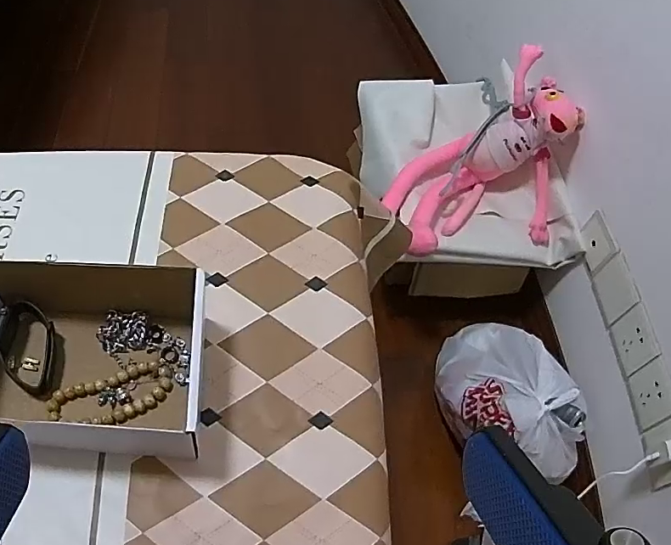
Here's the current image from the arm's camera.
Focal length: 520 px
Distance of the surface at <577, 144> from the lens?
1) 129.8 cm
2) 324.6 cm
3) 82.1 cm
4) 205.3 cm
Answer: 3
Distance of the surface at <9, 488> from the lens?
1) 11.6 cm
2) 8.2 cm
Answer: 2
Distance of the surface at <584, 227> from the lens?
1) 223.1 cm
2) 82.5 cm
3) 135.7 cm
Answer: 2
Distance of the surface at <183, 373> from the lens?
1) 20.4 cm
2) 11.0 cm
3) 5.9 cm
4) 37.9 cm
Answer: 4
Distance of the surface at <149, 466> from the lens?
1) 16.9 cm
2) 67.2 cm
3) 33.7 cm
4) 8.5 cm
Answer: 3
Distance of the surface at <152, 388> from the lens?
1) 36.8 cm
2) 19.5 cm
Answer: 1
